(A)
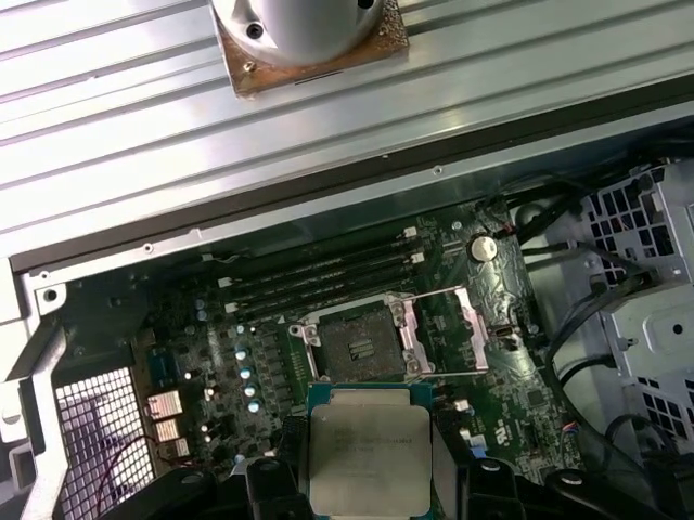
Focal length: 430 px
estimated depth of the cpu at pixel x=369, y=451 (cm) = 15.0
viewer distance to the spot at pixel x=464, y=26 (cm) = 37.8
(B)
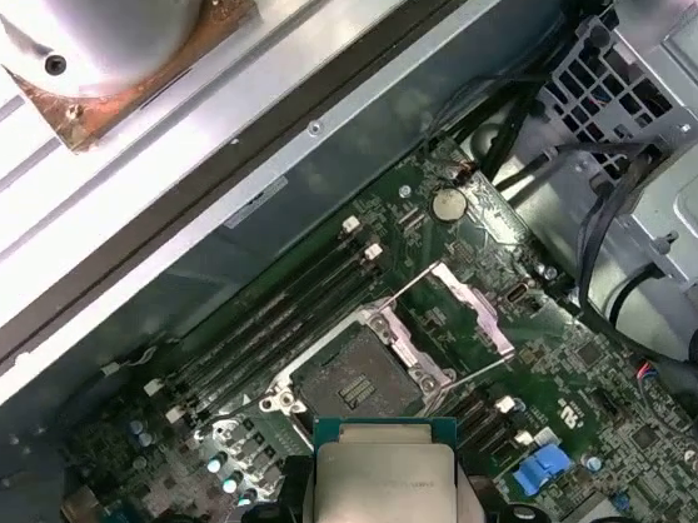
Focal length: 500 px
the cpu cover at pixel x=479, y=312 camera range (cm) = 31.2
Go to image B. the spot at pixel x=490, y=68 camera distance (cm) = 25.1
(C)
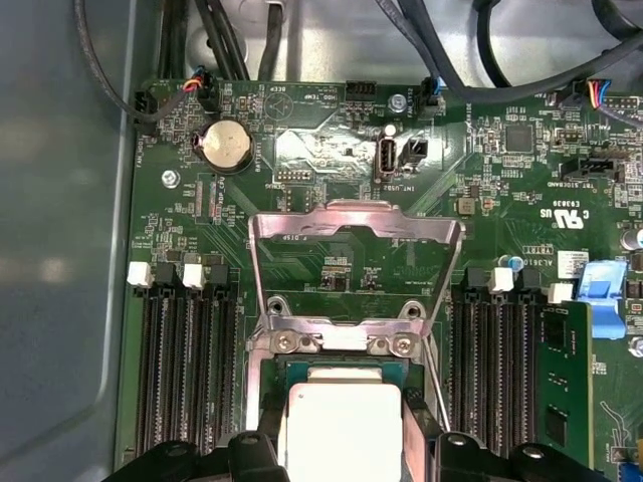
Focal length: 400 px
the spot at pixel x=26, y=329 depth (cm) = 11.3
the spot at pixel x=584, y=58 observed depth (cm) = 18.5
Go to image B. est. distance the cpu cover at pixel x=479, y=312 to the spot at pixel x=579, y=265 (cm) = 6.7
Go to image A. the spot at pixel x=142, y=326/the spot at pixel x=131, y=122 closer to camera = spot at pixel x=142, y=326
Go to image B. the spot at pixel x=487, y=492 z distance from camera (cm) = 12.1
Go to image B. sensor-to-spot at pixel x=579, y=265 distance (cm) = 27.2
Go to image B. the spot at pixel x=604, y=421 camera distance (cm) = 30.3
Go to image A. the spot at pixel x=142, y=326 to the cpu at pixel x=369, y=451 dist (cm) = 23.4
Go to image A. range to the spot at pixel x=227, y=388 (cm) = 33.8
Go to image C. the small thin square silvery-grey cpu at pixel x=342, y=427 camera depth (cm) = 14.7
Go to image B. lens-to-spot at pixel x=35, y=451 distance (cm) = 23.9
